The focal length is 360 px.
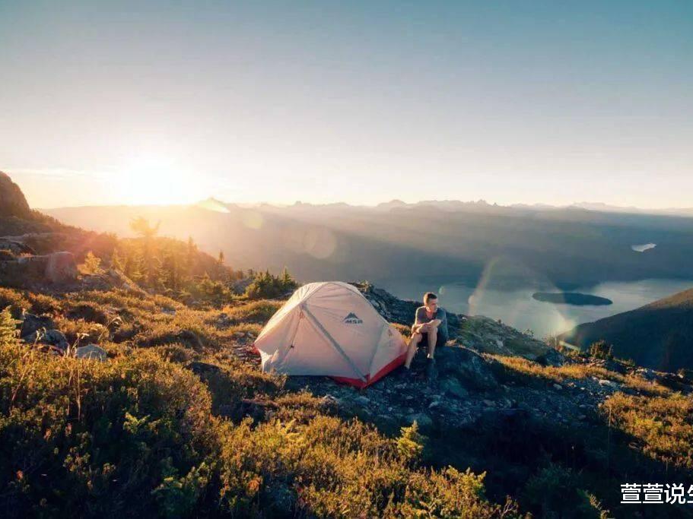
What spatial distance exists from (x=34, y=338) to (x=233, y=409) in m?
5.85

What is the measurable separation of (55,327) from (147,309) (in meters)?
6.27

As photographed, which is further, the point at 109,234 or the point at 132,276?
the point at 109,234

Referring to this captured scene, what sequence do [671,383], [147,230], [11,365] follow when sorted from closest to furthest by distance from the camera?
1. [11,365]
2. [671,383]
3. [147,230]

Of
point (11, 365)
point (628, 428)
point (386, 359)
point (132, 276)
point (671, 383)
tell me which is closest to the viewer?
point (11, 365)

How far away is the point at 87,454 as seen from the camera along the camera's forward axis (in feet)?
11.2

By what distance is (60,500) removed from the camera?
3291mm

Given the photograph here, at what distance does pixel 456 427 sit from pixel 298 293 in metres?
6.32

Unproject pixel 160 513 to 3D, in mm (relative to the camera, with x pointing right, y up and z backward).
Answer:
(-1726, -2362, -3378)

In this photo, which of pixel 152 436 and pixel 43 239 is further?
pixel 43 239

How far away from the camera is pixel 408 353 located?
10.6m

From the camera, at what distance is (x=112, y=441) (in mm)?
4154

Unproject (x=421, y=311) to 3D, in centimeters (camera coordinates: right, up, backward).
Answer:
(231, -162, -1101)

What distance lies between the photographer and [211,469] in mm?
4049

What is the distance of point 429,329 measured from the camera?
413 inches

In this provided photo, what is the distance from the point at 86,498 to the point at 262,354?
25.7 ft

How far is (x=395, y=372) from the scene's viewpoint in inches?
421

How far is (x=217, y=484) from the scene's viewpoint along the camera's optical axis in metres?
3.96

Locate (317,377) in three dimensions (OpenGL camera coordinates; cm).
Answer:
(-82, -338, -1033)

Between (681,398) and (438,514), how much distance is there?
10999mm

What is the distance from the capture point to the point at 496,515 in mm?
4581

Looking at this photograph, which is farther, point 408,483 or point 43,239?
point 43,239

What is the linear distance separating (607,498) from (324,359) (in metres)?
6.69
